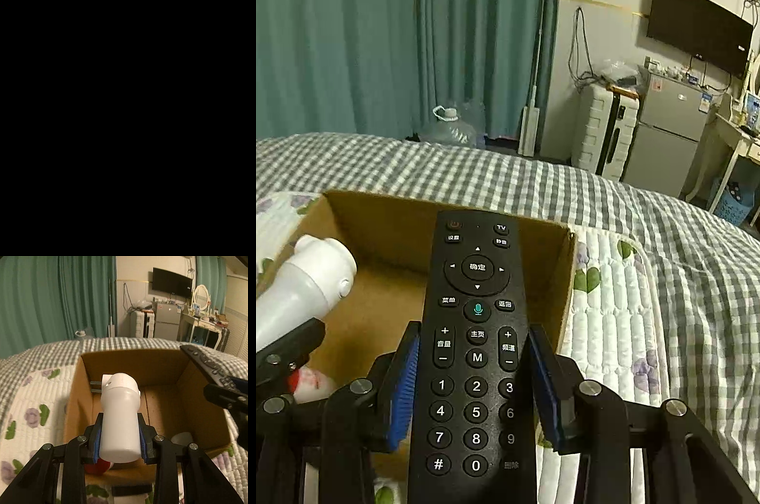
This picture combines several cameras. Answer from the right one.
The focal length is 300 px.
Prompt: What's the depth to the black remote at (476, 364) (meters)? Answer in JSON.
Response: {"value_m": 0.101}

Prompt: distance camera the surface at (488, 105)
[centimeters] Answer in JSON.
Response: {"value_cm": 190.7}

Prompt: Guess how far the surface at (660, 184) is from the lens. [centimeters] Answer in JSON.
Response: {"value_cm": 159.4}

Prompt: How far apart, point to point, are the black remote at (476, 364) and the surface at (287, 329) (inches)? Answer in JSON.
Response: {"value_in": 4.3}

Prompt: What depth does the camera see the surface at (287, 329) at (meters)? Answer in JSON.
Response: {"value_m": 0.125}

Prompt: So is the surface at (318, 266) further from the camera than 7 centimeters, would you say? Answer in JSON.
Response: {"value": true}

